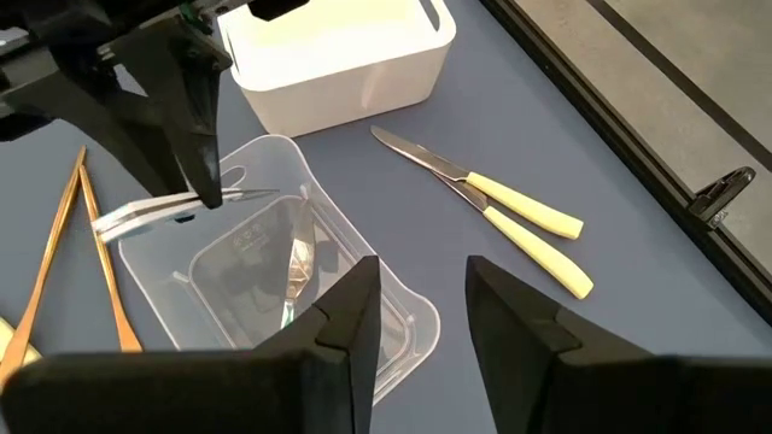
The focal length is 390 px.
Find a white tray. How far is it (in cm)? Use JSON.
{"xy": [350, 48], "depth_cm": 43.4}
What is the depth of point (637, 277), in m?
0.342
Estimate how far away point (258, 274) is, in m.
0.334
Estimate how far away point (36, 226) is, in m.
0.345
